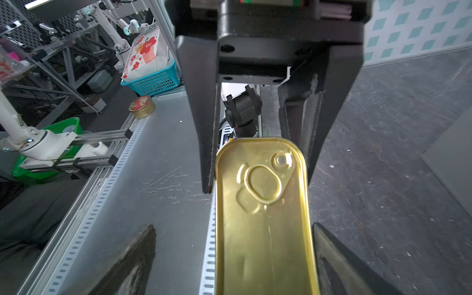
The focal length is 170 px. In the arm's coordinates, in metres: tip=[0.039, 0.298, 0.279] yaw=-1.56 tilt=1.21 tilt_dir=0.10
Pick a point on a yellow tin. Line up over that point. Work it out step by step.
Yellow tin: pixel (264, 242)
Spot straight below the gripper: (230, 235)
Offset right in the image ≈ 0.019 m
Offset up in the image ≈ -0.004 m
Image right, in the arm's axes = (cos(yaw), sin(yaw)) = (cos(-1.56), sin(-1.56)) = (0.011, -1.000)
Image up, in the arm's axes = (-sin(yaw), cos(yaw)) = (1.000, 0.011)
Move = offset right × image right + offset up × image up = 0.019 × (0.011, -1.000) + (-0.004) × (1.000, 0.011) = (-0.004, -0.019) m
Target = tip + move = (0.039, 0.298) + (-0.004, -0.019) = (0.035, 0.279) m
Length of the move = √((-0.004)² + (-0.019)²) = 0.019 m
Already lined up (within 0.02 m)? 0.019 < 0.02, so yes
